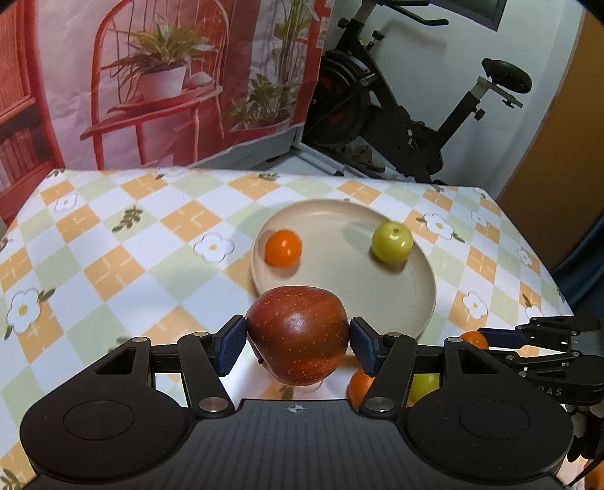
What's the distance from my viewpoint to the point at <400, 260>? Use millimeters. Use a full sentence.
From the lens, the point at <400, 260> is about 305 mm away.
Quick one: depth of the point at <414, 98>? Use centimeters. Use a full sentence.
The point at <414, 98> has a depth from the camera of 117.3 cm.
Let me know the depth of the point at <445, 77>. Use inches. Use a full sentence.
Along the camera's viewing axis, the point at <445, 77> is 39.7 in out.
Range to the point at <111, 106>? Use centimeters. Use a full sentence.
From the lens, the point at <111, 106> is about 51.2 cm away.
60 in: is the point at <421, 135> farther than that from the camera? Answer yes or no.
no
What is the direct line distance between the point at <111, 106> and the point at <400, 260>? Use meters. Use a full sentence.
The actual distance between the point at <111, 106> and the point at <400, 260> is close to 0.710 m.
